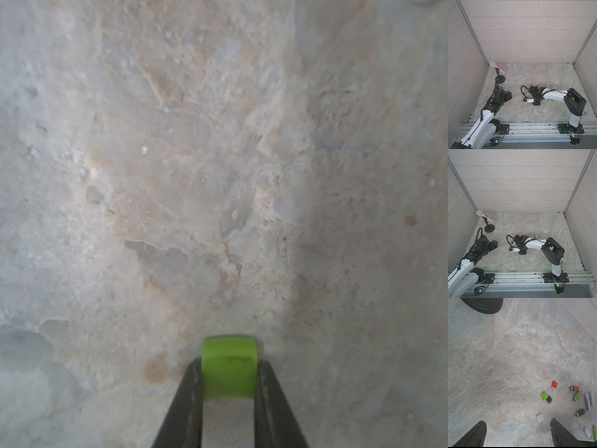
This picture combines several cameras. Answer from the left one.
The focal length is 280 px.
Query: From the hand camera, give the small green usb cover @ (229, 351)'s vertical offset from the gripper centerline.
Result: up: 12 mm
